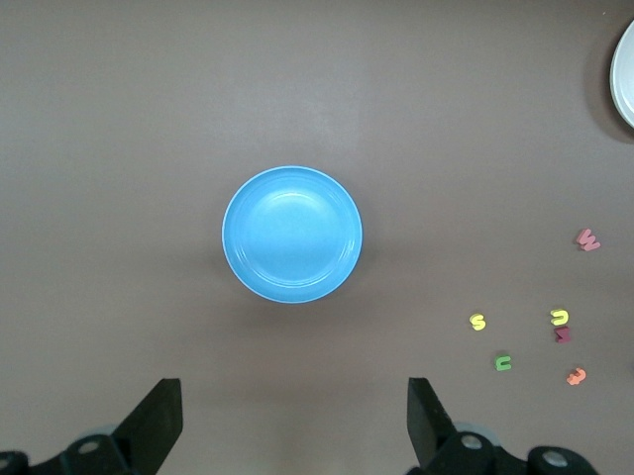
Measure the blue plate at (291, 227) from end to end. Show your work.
Real size: about 19.8 cm
Edge pixels: (222, 234), (362, 234)
Size in the image = 362 - 222 = 140 px
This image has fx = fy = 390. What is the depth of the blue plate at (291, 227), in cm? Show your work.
Depth = focal length * real size / size in the image = 390 * 19.8 / 140 = 55.2 cm
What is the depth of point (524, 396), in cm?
63.6
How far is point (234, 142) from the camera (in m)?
0.543
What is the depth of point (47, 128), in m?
0.527
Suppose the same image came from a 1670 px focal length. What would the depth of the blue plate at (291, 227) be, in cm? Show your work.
Depth = focal length * real size / size in the image = 1670 * 19.8 / 140 = 236.2 cm
